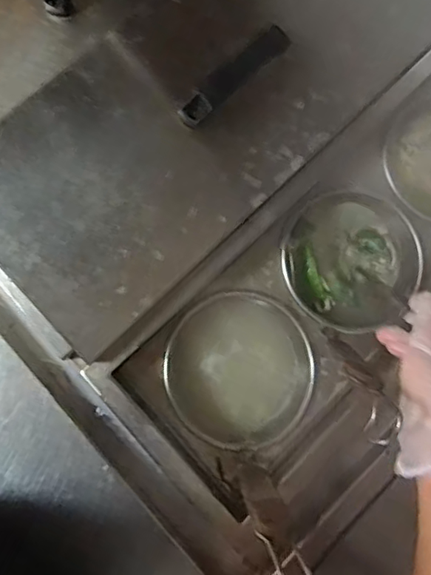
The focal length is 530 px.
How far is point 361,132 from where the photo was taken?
572 mm

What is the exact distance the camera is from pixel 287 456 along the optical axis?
573mm

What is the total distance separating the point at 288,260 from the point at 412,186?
18.2 centimetres

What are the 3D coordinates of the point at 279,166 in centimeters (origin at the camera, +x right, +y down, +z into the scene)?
(6.6, -12.4, 53.5)

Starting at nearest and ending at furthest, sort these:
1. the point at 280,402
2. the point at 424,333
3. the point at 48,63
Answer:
the point at 424,333, the point at 48,63, the point at 280,402

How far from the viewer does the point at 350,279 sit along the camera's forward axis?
634 millimetres

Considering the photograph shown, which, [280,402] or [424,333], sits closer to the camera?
[424,333]

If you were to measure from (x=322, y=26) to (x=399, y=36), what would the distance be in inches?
3.54

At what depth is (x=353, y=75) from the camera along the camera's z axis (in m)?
0.542

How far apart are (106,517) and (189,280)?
225mm

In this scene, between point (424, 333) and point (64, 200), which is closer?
point (424, 333)

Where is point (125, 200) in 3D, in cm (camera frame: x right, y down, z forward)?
(-8.7, -8.4, 50.1)

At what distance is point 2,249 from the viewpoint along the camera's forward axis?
47.7 centimetres

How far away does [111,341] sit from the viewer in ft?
1.671

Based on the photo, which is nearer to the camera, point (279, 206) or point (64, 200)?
point (64, 200)

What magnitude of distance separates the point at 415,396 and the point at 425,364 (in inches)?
0.95

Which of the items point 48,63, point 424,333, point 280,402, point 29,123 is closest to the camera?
point 424,333

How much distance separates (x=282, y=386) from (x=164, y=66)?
0.366 metres

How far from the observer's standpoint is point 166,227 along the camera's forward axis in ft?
1.694

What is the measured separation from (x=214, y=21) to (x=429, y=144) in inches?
12.65

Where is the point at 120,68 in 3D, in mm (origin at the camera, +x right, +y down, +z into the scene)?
(-91, -211, 483)

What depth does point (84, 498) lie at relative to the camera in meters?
0.514

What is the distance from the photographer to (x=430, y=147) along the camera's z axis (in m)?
0.657
